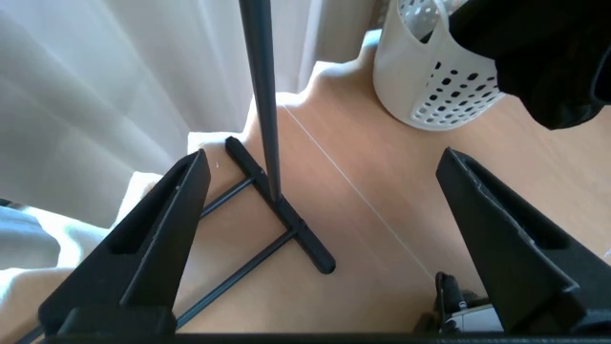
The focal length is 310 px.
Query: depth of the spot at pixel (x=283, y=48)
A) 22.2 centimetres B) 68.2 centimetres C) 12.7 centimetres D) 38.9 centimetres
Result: B) 68.2 centimetres
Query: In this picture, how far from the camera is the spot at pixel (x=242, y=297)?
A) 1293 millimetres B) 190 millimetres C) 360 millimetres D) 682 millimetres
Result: D) 682 millimetres
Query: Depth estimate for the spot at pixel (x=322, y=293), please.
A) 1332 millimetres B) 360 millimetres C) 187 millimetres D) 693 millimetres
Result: D) 693 millimetres
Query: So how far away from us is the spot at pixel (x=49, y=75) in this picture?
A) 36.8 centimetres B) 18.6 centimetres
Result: A) 36.8 centimetres
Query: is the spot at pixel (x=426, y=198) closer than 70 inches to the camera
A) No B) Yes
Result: B) Yes
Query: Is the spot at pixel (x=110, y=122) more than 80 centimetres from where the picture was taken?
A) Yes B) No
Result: B) No
